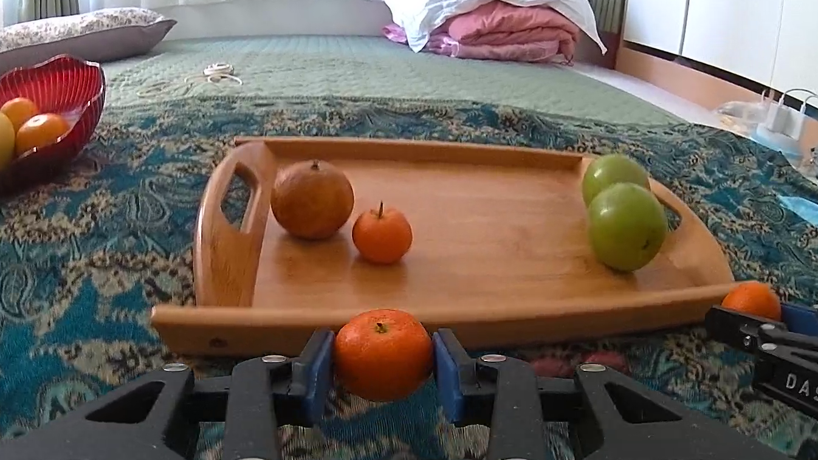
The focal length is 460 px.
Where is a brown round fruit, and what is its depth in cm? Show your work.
Pixel: (312, 200)
Edges: (271, 194), (354, 206)
Apparent size = sqrt((354 - 271)^2 + (206 - 194)^2) = 84 px
Real size: about 5.1 cm
Depth = focal length * real size / apparent size = 460 * 5.1 / 84 = 27.9 cm
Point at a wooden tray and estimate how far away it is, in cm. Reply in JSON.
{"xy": [487, 235], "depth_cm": 31.5}
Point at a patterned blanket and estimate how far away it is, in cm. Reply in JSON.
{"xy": [42, 271], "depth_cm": 23.7}
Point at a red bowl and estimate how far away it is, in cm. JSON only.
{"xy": [58, 89], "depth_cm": 44.3}
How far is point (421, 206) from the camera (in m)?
0.345
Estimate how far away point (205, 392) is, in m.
0.090
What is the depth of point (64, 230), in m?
0.279
